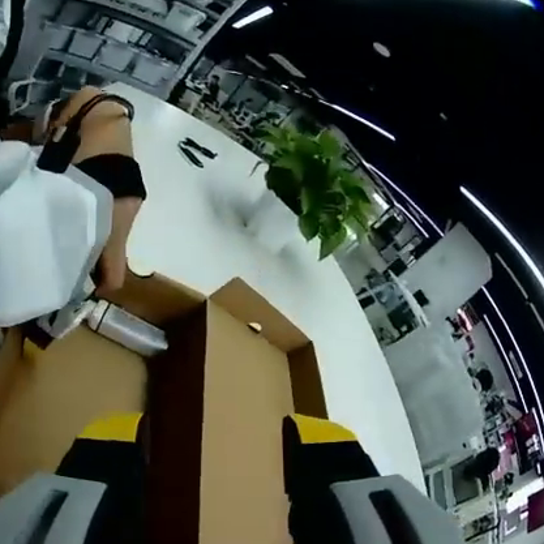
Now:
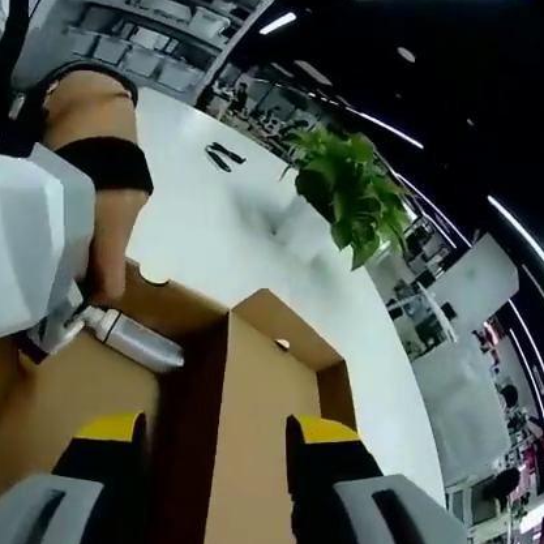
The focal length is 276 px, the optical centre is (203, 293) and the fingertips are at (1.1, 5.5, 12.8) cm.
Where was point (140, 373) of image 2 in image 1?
[129, 357]
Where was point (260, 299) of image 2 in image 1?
[234, 287]
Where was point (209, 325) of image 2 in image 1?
[188, 311]
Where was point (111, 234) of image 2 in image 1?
[115, 234]
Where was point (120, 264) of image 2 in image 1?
[121, 259]
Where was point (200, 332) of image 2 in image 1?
[180, 317]
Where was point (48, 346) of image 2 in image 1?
[58, 331]
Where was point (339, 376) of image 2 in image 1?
[307, 356]
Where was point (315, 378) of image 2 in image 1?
[285, 360]
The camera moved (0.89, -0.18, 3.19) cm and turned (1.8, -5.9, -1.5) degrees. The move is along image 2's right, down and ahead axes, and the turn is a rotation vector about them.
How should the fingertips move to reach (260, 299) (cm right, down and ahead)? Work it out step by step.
Match in image 1: (234, 287)
Lens distortion: small
Corrected for the turn = (234, 287) rotated by (-1.8, 5.9, 1.5) degrees = (263, 297)
Shift in x = 263 - 260 = 3 px, too small to triangulate
Depth ~ 25.0 cm
Right of the camera = (x - centre x) * depth / focal length = (260 - 203) * 25.0 / 276 = 5.2 cm
Down from the camera = (y - centre y) * depth / focal length = (299 - 293) * 25.0 / 276 = 0.5 cm
Offset = (right, down, depth) - fingertips = (5.2, 0.5, 25.0) - (1.1, 5.5, 12.8) = (4.1, -5.0, 12.2) cm
Between the fingers? no
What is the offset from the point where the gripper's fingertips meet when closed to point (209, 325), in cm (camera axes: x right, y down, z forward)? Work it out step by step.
Match in image 1: (188, 311)
Lens distortion: small
Corrected for the turn = (188, 311) rotated by (-1.8, 5.9, 1.5) degrees = (216, 320)
Shift in x = 216 - 209 = 7 px, too small to triangulate
Depth ~ 26.2 cm
Right of the camera = (x - centre x) * depth / focal length = (209 - 203) * 26.2 / 276 = 0.6 cm
Down from the camera = (y - centre y) * depth / focal length = (325 - 293) * 26.2 / 276 = 3.0 cm
Offset = (right, down, depth) - fingertips = (0.6, 3.0, 26.2) - (1.1, 5.5, 12.8) = (-0.5, -2.5, 13.4) cm
Between the fingers? no
